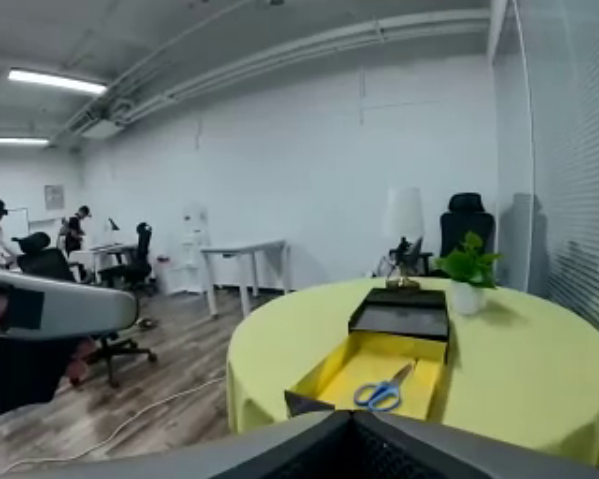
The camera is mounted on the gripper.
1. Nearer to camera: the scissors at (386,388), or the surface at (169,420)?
the scissors at (386,388)
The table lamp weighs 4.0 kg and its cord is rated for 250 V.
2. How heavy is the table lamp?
The table lamp weighs 4.0 kg.
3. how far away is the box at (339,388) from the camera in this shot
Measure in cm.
about 43.7 centimeters
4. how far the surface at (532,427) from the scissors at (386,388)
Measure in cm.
about 23.5 centimeters
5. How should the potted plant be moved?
Hold it by the pot, keeping it upright
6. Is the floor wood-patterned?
Yes, it is
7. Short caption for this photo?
Office with a round, cloth-covered table
